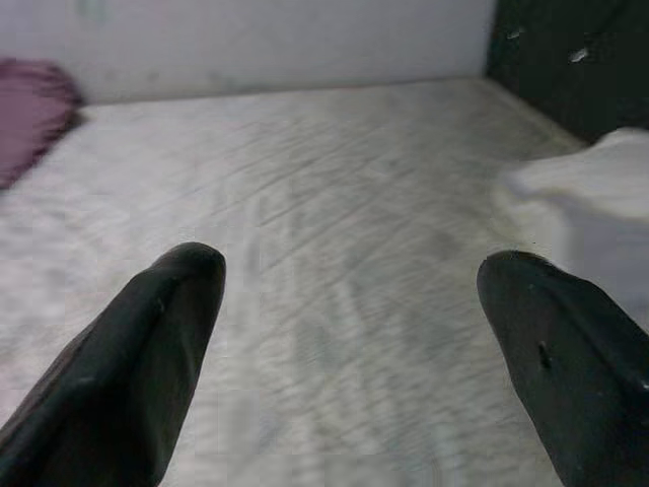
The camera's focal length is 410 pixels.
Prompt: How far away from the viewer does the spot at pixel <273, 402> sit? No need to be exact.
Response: 45 cm

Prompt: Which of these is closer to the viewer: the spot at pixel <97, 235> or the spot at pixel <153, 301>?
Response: the spot at pixel <153, 301>

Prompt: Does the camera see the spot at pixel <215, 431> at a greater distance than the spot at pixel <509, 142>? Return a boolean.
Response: false

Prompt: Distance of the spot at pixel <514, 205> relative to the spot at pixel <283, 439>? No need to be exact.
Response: 47 cm

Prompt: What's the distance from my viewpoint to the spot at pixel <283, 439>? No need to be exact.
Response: 42 cm

